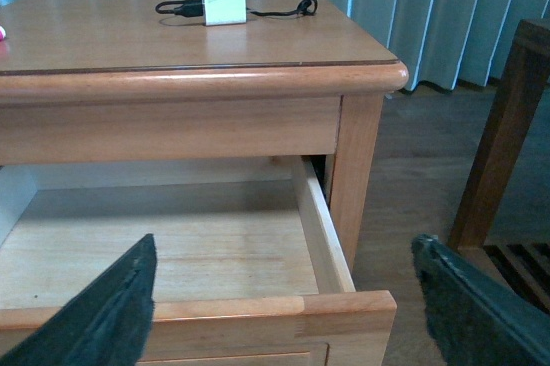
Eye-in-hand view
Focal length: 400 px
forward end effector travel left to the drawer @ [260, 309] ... 82 millimetres
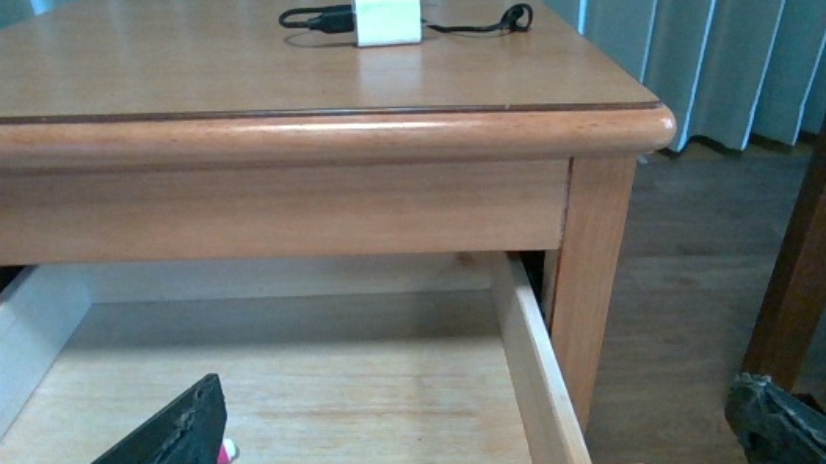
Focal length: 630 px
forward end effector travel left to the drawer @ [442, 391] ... 245 millimetres
